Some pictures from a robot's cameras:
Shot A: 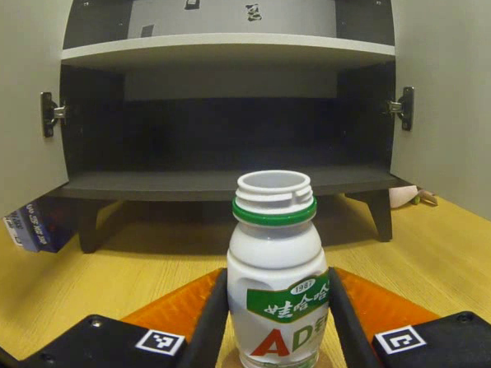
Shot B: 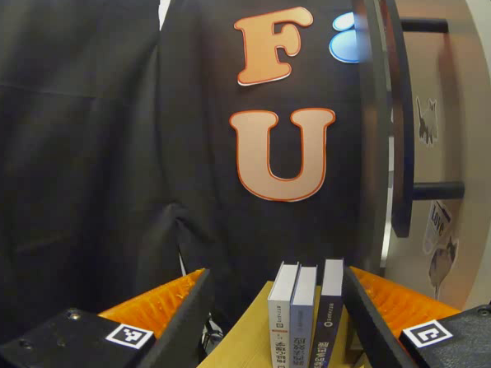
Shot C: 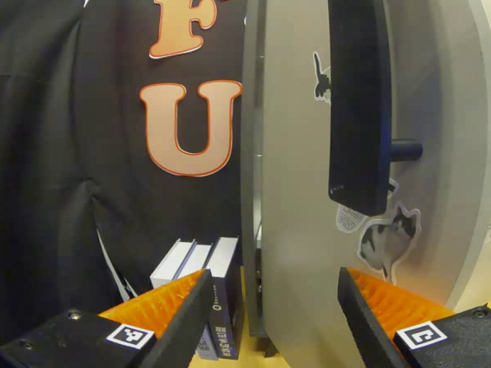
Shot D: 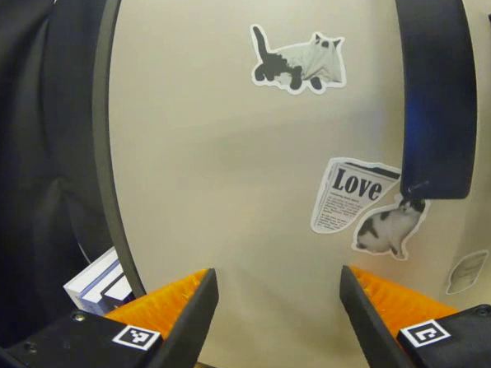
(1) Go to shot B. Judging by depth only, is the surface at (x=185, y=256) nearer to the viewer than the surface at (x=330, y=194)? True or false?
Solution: false
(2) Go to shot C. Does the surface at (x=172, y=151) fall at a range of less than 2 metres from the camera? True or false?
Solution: true
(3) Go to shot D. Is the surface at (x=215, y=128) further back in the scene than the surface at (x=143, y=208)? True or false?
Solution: false
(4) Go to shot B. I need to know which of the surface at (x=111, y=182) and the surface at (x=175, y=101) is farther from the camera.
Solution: the surface at (x=175, y=101)
